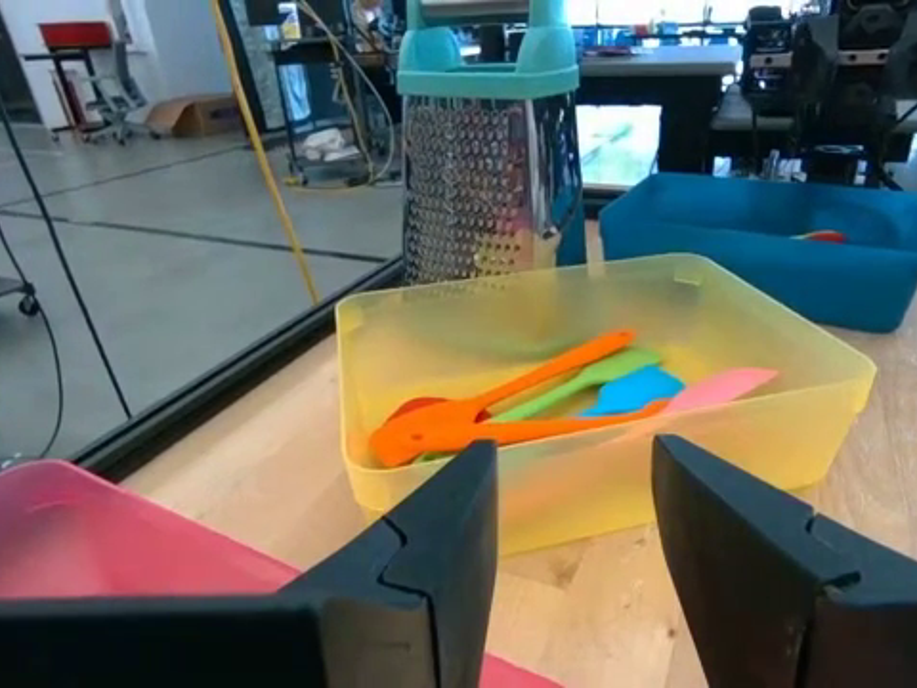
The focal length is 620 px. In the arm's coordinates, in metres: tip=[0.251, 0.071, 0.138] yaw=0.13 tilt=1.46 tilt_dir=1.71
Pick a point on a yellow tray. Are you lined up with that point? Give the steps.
Yellow tray: pixel (793, 348)
Where the gripper would land if lowered straight down: below the image
Gap right in the image ≈ 0.142 m
Gap up in the image ≈ 0.217 m
Image right, in the arm's axes = (cos(yaw), sin(yaw)) = (cos(0.13), sin(0.13)) = (0.992, 0.130)
Image up, in the arm's axes = (-sin(yaw), cos(yaw)) = (-0.130, 0.992)
Move = gap right · image right + gap up · image up = 0.142 · (0.992, 0.130) + 0.217 · (-0.130, 0.992) = (0.113, 0.234) m
Goal = tip + move = (0.251, 0.071) + (0.113, 0.234) = (0.364, 0.305) m
Length of the move = √(0.113² + 0.234²) = 0.260 m
Lined up (within 0.02 m)? 0.260 ≥ 0.02, so no
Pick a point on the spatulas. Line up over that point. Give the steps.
Spatulas: pixel (556, 364)
Where the gripper would land if lowered straight down: below the image
Gap right in the image ≈ 0.014 m
Gap up in the image ≈ 0.271 m
Image right, in the arm's axes = (cos(yaw), sin(yaw)) = (cos(0.13), sin(0.13)) = (0.992, 0.130)
Image up, in the arm's axes = (-sin(yaw), cos(yaw)) = (-0.130, 0.992)
Move = gap right · image right + gap up · image up = 0.014 · (0.992, 0.130) + 0.271 · (-0.130, 0.992) = (-0.021, 0.271) m
Goal = tip + move = (0.251, 0.071) + (-0.021, 0.271) = (0.230, 0.342) m
Length of the move = √((-0.021)² + 0.271²) = 0.272 m
Already lined up (within 0.02 m)? 0.272 ≥ 0.02, so no
